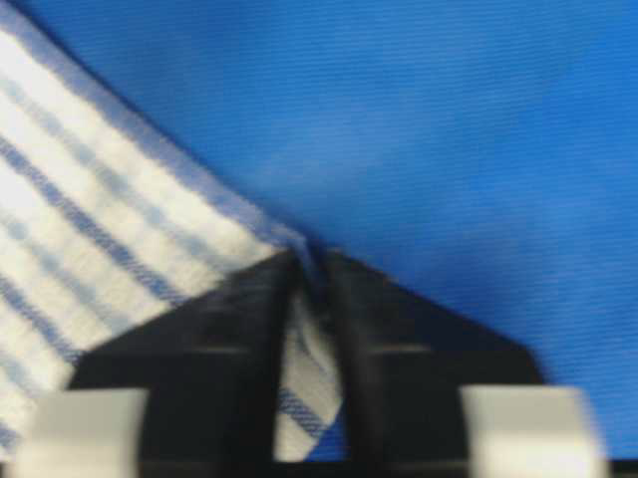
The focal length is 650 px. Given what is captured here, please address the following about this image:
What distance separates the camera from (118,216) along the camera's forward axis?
0.535ft

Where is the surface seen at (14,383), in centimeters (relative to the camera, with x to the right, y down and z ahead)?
(-7.6, 3.4, 16.4)

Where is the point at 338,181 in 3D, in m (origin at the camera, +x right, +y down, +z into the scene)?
(0.006, -0.016, 0.155)

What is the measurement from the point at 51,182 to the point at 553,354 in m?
0.13

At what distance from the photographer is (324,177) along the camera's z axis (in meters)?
0.15

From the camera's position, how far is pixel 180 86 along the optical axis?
6.28 inches

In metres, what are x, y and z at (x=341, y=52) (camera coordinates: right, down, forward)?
(0.006, -0.047, 0.154)

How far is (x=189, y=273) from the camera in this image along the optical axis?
16.1 centimetres

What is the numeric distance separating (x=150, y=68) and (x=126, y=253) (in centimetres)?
4.6

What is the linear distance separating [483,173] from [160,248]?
0.08 meters

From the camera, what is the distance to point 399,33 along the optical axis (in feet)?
0.50

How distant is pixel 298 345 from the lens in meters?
0.17

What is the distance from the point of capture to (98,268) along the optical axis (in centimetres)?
16.4

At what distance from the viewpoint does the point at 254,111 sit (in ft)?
0.52

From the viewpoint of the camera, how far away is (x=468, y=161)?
5.93 inches

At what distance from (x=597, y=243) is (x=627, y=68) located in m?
0.04

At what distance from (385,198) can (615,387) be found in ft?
0.22

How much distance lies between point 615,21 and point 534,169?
37 mm
